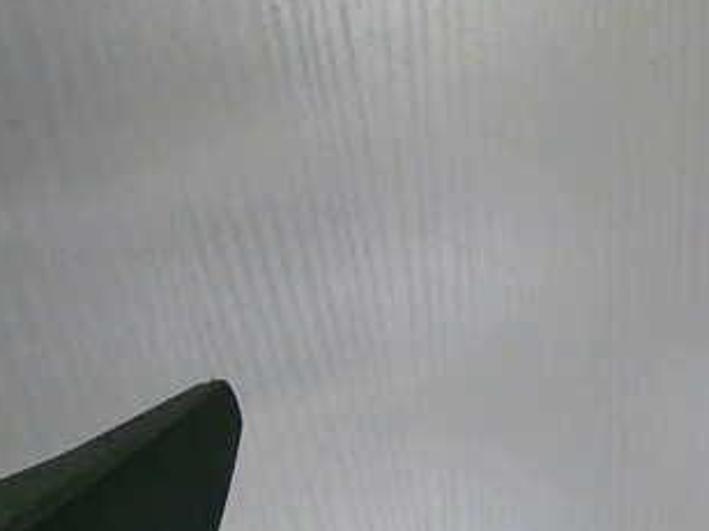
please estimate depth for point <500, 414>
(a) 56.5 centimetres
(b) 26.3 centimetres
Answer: (b) 26.3 centimetres
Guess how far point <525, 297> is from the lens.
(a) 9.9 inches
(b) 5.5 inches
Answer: (a) 9.9 inches
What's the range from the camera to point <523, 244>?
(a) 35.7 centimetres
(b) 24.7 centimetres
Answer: (b) 24.7 centimetres
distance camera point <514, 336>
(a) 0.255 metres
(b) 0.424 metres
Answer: (a) 0.255 metres
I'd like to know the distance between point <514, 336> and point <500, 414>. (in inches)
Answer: 1.0 inches
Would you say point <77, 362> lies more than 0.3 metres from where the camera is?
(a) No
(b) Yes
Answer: (a) No
